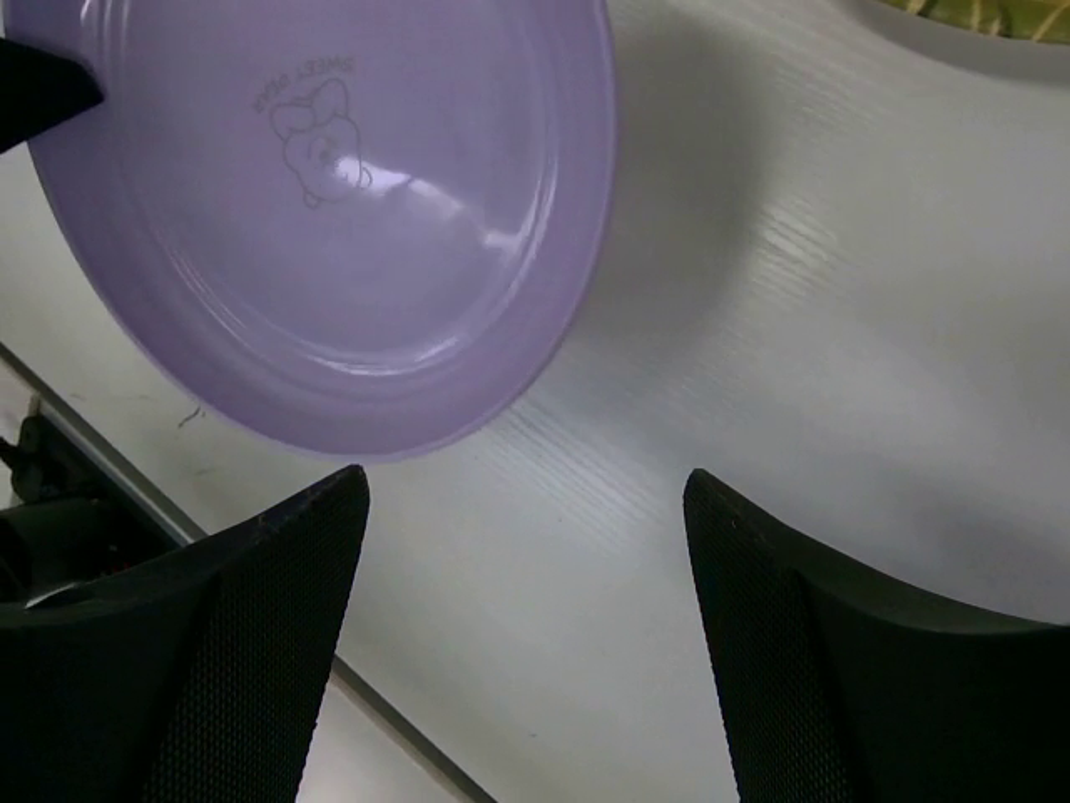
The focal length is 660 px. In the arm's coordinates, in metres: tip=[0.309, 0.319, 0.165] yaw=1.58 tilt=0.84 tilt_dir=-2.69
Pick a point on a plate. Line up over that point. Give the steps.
Plate: at (336, 204)
Where the gripper would land: (687, 401)
Gap right in the picture ~ -0.090 m
Gap up in the picture ~ 0.073 m
Picture right, in the arm's axes = (cos(yaw), sin(yaw)) = (cos(1.58), sin(1.58)) = (-0.009, 1.000)
Picture up, in the arm's axes = (-sin(yaw), cos(yaw)) = (-1.000, -0.009)
Move = gap right * picture right + gap up * picture up = -0.090 * (-0.009, 1.000) + 0.073 * (-1.000, -0.009) = (-0.072, -0.091) m
Target = tip + move = (0.309, 0.319) + (-0.072, -0.091) = (0.237, 0.228) m
Distance to move = sqrt((-0.072)**2 + (-0.091)**2) = 0.116 m
Lined up before moving (within 0.02 m)? 0.116 >= 0.02, so no
